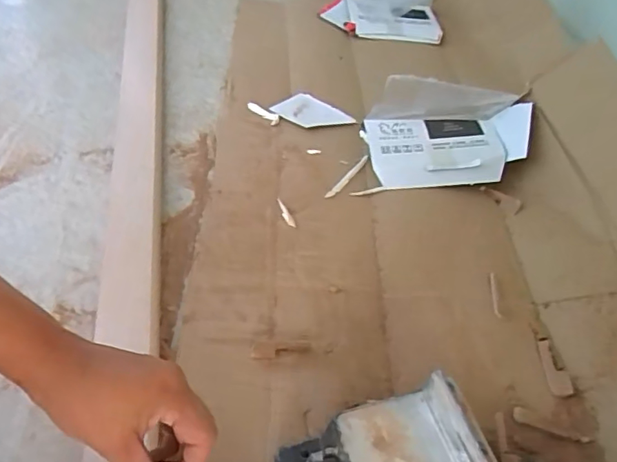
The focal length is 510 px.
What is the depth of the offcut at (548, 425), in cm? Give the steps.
Endpoints: (513, 410), (591, 441)
Real size: about 9.2 cm
Size in the image = sqrt((591 - 513)^2 + (441 - 410)^2) = 84 px
Depth = focal length * real size / size in the image = 510 * 9.2 / 84 = 55.9 cm
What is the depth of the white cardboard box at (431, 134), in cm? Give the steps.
Endpoints: (359, 132), (530, 132)
Real size: about 26.5 cm
Size in the image = 530 - 359 = 171 px
Depth = focal length * real size / size in the image = 510 * 26.5 / 171 = 79.0 cm
